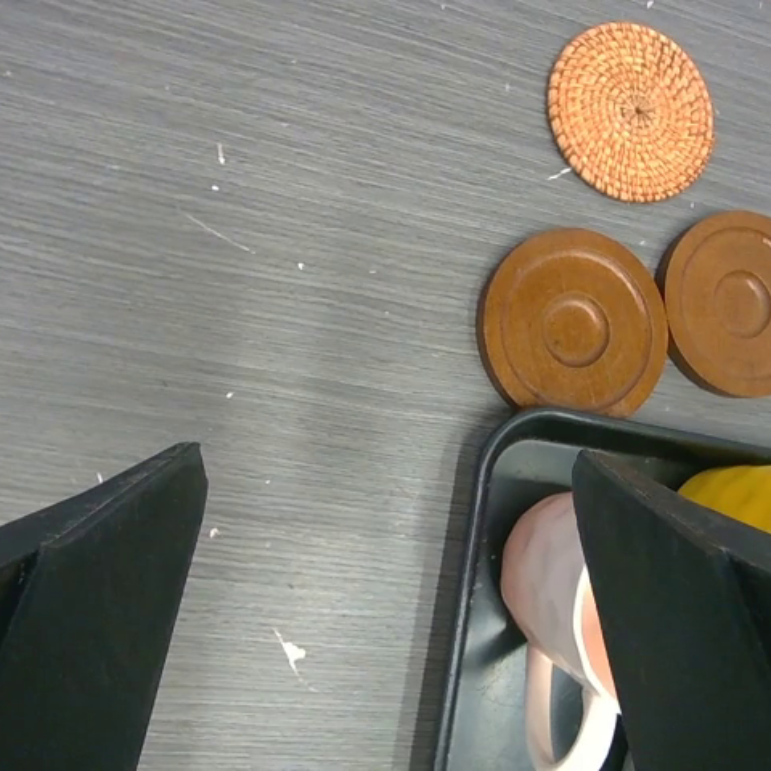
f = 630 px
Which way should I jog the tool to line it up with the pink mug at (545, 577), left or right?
right

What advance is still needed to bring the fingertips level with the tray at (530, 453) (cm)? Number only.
10.4

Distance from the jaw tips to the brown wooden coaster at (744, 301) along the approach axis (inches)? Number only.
7.5

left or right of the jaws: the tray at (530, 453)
right

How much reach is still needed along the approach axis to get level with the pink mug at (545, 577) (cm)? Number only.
2.6

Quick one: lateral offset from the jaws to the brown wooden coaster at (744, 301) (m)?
right by 0.205

